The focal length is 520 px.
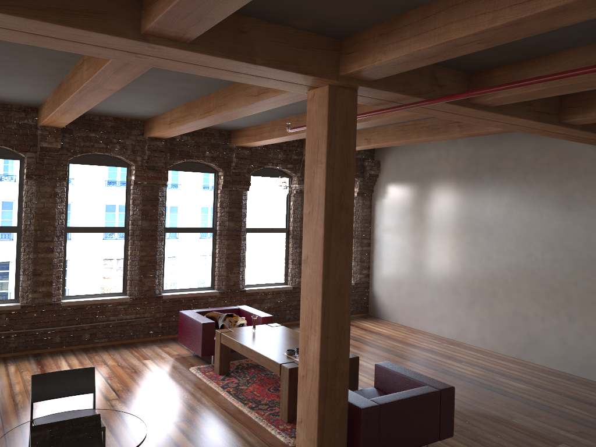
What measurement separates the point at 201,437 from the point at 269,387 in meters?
1.43

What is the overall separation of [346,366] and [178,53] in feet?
8.59

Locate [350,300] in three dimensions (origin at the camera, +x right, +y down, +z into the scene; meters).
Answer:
(0.41, 0.79, 4.06)

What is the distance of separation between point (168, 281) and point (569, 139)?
615 centimetres

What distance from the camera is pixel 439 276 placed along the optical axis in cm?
895

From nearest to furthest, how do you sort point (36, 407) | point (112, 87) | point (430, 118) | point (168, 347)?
point (112, 87) < point (36, 407) < point (430, 118) < point (168, 347)

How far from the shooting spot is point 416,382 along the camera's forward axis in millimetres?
4711

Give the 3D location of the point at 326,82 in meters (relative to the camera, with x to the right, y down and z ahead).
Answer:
(0.22, -0.88, 3.87)

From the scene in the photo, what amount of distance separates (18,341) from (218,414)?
11.5 feet

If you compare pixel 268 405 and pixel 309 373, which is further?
pixel 268 405

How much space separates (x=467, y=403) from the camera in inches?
228

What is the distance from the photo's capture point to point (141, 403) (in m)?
5.47

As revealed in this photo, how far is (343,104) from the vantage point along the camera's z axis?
4007mm

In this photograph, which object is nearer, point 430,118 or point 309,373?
point 309,373

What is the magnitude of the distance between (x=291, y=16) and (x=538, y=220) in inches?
220

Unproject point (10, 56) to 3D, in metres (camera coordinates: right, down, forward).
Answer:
(-2.55, -1.27, 4.57)

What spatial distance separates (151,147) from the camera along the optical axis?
7.79 meters

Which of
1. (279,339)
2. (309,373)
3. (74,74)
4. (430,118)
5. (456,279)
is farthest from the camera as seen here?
(456,279)

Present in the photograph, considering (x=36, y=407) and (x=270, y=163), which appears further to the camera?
(x=270, y=163)

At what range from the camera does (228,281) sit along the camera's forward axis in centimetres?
875

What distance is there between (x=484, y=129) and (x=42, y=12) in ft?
16.4

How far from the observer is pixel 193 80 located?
5.21 m

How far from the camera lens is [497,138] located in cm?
808
